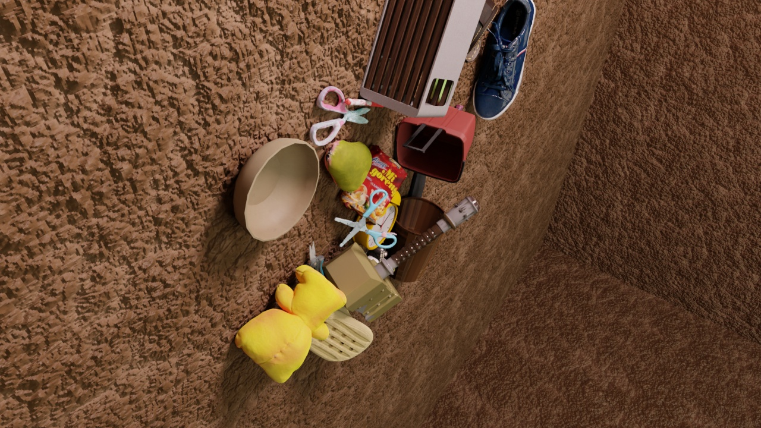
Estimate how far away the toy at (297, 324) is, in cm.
94.0
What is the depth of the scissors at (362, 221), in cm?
100.2
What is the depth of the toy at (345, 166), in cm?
92.5
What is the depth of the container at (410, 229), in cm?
126.7
